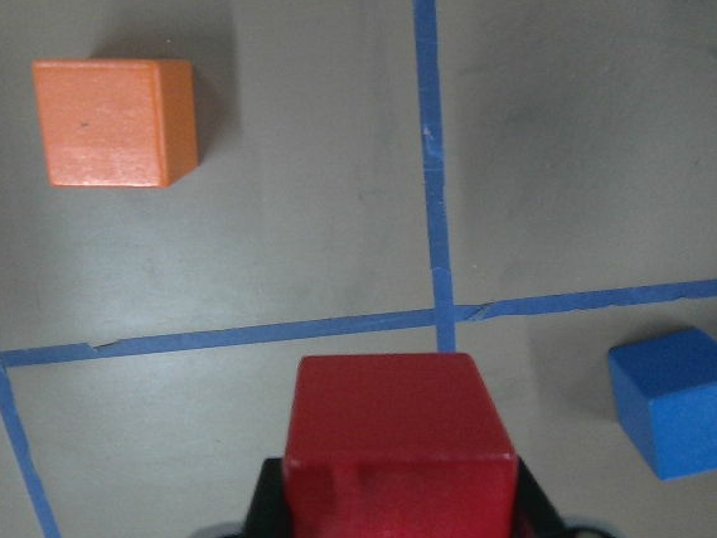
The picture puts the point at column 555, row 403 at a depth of 32.4 cm.
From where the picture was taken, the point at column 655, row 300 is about 30.3 cm away.
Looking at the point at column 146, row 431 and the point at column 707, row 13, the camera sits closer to the point at column 707, row 13.
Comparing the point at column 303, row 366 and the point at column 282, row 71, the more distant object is the point at column 282, row 71.
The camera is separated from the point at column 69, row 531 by 35.2 cm.
